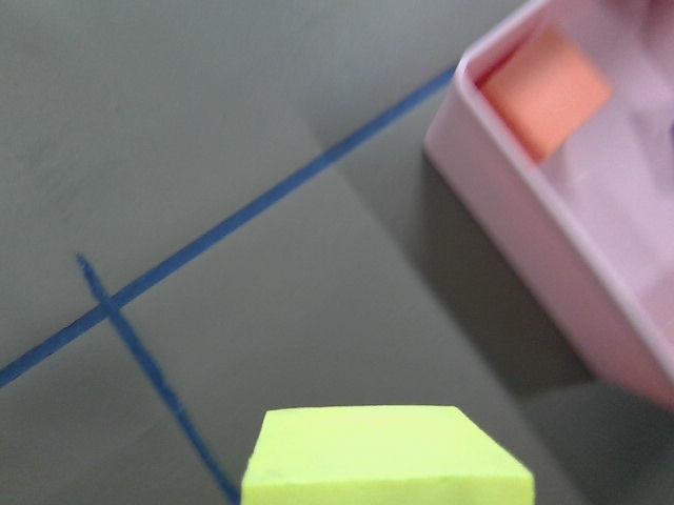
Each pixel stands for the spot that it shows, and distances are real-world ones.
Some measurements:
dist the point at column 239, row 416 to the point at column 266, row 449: 21.3 centimetres
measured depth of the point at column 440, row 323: 32.9 centimetres
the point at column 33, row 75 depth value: 31.9 centimetres
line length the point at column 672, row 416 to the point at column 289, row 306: 27.7 centimetres
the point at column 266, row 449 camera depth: 10.9 centimetres
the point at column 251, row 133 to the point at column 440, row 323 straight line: 18.1 centimetres
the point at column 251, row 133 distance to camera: 33.0 centimetres
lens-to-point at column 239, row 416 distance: 30.9 centimetres
